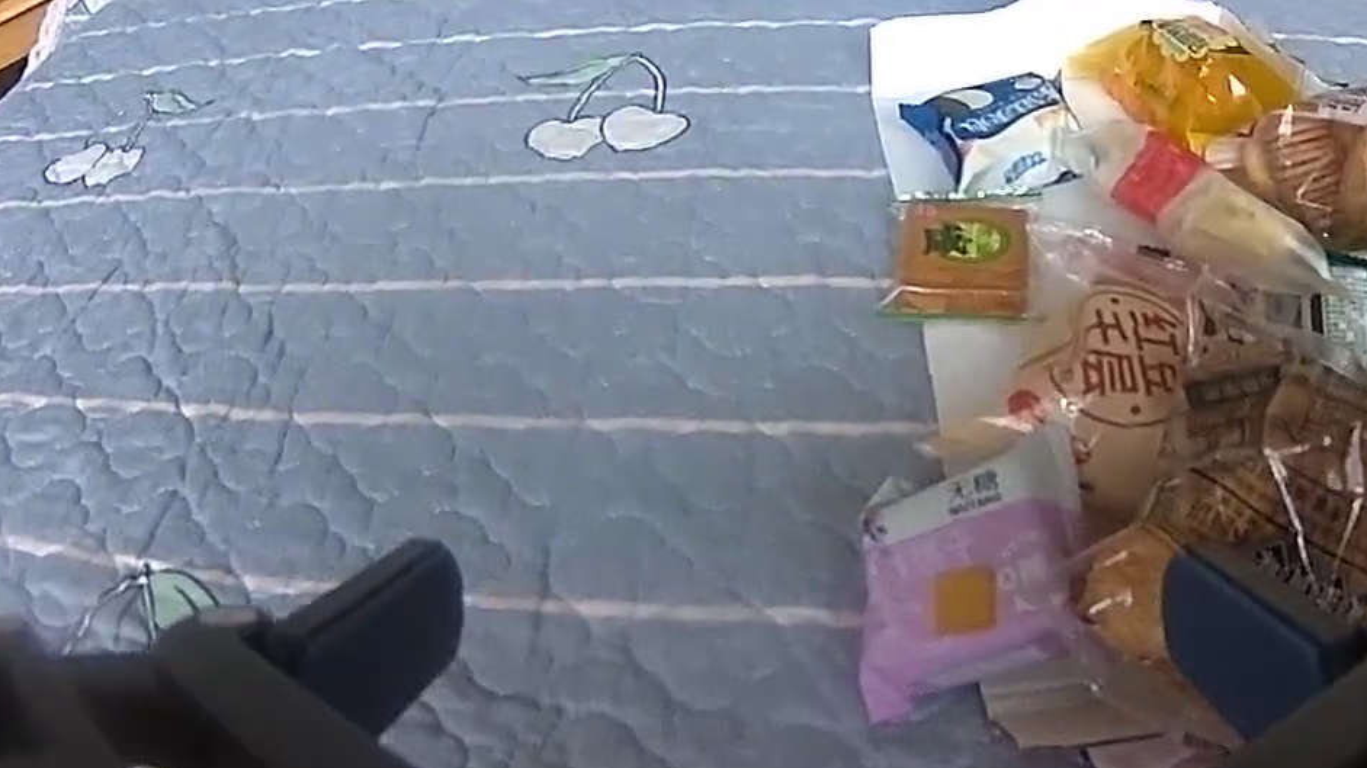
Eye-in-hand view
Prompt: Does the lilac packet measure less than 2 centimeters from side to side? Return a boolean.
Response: false

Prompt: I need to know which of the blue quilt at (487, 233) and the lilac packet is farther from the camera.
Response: the blue quilt

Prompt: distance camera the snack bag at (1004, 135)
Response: 38.0 centimeters

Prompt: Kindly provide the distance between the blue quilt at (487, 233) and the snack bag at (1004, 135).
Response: 19.5 centimeters

